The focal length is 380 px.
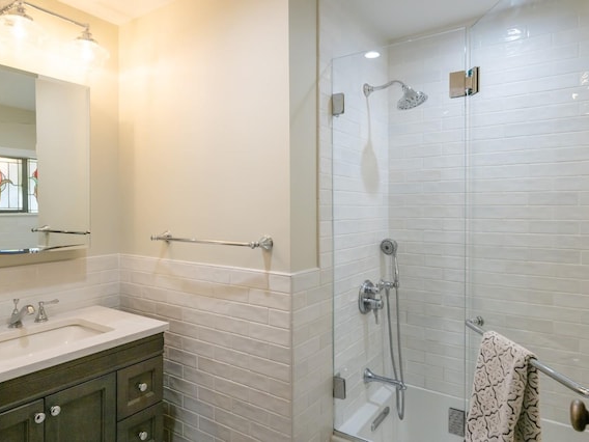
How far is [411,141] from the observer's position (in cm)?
227

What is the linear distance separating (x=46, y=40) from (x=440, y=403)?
2.84 meters

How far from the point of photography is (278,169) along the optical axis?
1611 millimetres

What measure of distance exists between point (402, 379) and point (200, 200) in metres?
1.57

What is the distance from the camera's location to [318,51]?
1.79 m

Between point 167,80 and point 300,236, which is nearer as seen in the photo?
point 300,236

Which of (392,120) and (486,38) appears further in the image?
(392,120)

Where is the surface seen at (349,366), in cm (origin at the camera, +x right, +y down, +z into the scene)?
(30, 78, 202)

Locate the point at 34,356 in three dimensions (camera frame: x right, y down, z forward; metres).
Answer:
(-0.96, 0.50, 1.38)

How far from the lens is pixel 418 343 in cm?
227

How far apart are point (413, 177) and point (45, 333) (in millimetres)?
2130

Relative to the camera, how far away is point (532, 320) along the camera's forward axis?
75.5 inches

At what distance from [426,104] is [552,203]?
83 cm

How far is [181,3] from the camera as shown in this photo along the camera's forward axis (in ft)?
6.32

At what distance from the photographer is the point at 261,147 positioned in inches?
65.2

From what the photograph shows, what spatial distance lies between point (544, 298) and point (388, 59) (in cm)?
149

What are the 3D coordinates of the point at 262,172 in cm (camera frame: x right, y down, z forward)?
(-14, -21, 165)

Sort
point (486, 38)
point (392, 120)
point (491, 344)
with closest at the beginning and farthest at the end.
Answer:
point (491, 344), point (486, 38), point (392, 120)

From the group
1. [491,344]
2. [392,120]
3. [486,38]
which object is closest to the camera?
[491,344]

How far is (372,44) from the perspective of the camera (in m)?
2.30

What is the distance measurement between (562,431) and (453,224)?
1.10 metres

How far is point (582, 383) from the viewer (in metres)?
1.61
